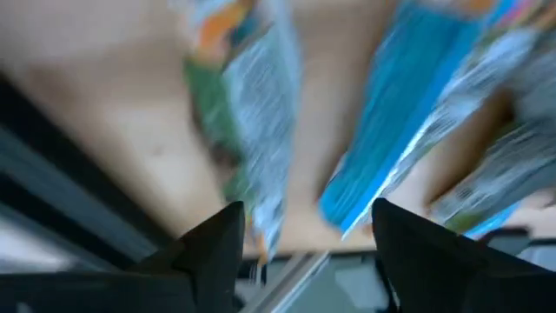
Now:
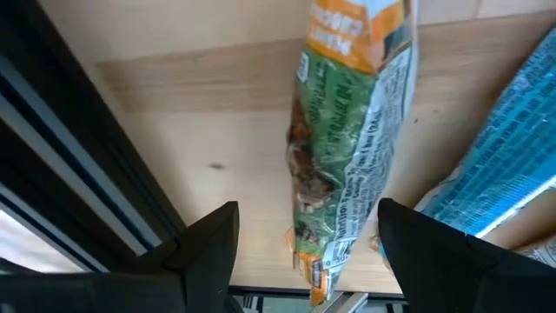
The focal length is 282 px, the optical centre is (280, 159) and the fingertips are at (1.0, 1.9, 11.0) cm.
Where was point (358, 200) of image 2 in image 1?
[272, 164]
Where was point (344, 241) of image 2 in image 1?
[271, 202]
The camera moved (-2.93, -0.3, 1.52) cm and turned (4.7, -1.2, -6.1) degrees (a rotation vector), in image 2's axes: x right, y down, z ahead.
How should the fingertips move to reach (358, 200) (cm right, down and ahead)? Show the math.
Match in image 1: (272, 164)
Lens distortion: small
Corrected for the turn = (272, 164) rotated by (-4.7, 1.2, 6.1) degrees = (276, 187)
Shift in x = 276 - 358 = -82 px
Pixels from centre = 276 - 280 = -4 px
Depth = (focal length × move right - pixels from centre × move ahead) / shift = (282 × (-2.93) - (-4) × 1.52) / (-82) = (-826.26 - (-6.08)) / (-82) = -820.18 / (-82) = 10.0 cm
Right of the camera = (x - centre x) × depth / focal length = (358 - 280) × 10.0 / 282 = 2.8 cm
Down from the camera = (y - centre y) × depth / focal length = (200 - 159) × 10.0 / 282 = 1.5 cm
Offset = (right, down, depth) - fingertips = (2.8, 1.5, 10.0) - (1.0, 1.9, 11.0) = (1.8, -0.4, -1.0) cm
Is that point where the fingertips would close? yes
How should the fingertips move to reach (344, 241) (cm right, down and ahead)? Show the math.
Match in image 1: (271, 202)
Lens distortion: small
Corrected for the turn = (271, 202) rotated by (-4.7, 1.2, 6.1) degrees = (271, 225)
Shift in x = 271 - 344 = -73 px
Pixels from centre = 271 - 280 = -9 px
Depth = (focal length × move right - pixels from centre × move ahead) / shift = (282 × (-2.93) - (-9) × 1.52) / (-73) = (-826.26 - (-13.68)) / (-73) = -812.58 / (-73) = 11.1 cm
Right of the camera = (x - centre x) × depth / focal length = (344 - 280) × 11.1 / 282 = 2.5 cm
Down from the camera = (y - centre y) × depth / focal length = (241 - 159) × 11.1 / 282 = 3.2 cm
Offset = (right, down, depth) - fingertips = (2.5, 3.2, 11.1) - (1.0, 1.9, 11.0) = (1.5, 1.3, 0.1) cm
Is that point where the fingertips would close? maybe
